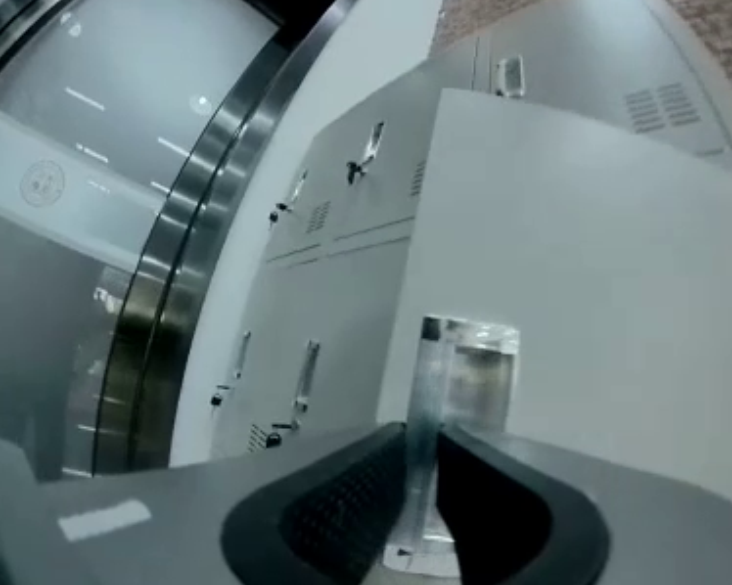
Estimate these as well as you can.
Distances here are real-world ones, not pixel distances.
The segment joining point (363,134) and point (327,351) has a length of 18.5in.
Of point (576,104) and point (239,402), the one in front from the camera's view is point (576,104).
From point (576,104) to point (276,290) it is 24.3in.
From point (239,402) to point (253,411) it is 3.2in.
